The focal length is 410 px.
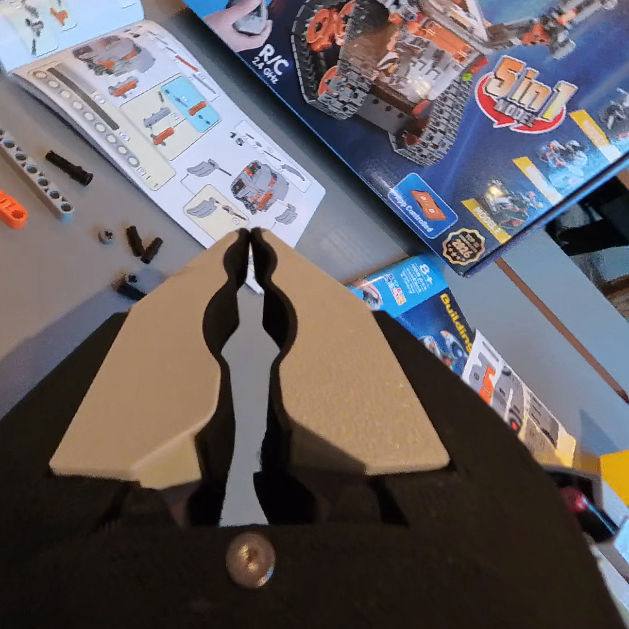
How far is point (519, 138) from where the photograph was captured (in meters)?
0.303

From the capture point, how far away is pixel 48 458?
0.063 m

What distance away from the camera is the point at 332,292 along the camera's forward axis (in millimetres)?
104

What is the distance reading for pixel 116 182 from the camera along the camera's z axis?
0.686ft

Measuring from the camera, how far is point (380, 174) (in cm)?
32.1

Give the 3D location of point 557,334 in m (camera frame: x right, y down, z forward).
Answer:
(0.253, 0.016, 0.488)

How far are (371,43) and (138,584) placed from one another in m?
0.322

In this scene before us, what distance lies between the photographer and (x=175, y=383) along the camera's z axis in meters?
0.077

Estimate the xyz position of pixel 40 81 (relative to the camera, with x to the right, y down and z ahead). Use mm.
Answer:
(-144, -123, 189)

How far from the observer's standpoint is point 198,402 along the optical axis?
75mm

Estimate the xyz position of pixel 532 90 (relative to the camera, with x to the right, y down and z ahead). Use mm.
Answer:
(145, -153, 288)

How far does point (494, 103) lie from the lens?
0.293 metres

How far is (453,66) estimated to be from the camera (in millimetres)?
282

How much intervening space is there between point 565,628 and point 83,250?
0.663 feet
